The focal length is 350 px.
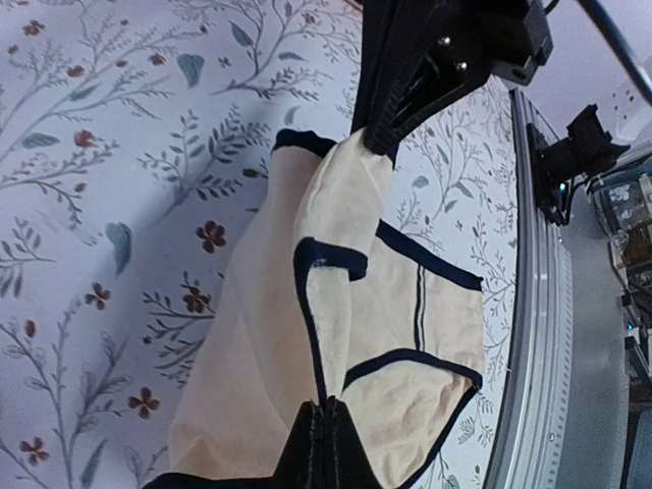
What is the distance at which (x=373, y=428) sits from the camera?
18.8 centimetres

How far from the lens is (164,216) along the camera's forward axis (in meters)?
0.17

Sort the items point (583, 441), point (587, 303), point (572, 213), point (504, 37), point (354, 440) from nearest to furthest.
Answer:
1. point (354, 440)
2. point (504, 37)
3. point (583, 441)
4. point (587, 303)
5. point (572, 213)

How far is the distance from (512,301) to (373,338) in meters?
0.20

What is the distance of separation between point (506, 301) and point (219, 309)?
0.27 meters

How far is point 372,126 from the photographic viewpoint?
0.489ft

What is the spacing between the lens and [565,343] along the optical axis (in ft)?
1.18

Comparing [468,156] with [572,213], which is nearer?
[468,156]

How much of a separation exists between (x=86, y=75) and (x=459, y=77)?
21.5 centimetres

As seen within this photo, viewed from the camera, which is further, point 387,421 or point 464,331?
point 464,331

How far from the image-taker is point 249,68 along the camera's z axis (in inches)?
9.08

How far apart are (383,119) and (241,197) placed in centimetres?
9.4

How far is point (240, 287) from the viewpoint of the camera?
162mm

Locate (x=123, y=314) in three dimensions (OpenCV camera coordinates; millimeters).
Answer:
(-94, 35, 144)

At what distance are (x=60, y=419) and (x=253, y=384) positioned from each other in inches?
3.78

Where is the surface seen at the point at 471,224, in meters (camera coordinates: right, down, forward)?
(0.141, -0.014, 0.311)

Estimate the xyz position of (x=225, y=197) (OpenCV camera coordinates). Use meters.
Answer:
(-0.055, -0.024, 0.192)

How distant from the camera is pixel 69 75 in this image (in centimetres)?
15.8

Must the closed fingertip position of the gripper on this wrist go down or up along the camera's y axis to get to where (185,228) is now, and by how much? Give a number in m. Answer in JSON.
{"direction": "up", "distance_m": 0.057}

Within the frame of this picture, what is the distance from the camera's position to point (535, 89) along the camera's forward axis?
57.1 centimetres

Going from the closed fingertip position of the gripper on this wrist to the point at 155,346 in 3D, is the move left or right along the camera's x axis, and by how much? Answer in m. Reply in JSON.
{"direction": "left", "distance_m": 0.080}

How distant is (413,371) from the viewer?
217 mm

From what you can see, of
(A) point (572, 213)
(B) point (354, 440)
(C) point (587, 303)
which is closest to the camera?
(B) point (354, 440)

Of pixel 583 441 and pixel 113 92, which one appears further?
pixel 583 441

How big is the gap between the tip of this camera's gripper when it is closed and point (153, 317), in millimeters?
101

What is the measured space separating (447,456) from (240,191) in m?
0.24

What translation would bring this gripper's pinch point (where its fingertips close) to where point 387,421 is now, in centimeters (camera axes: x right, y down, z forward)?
(4.0, 6.2, 10.1)
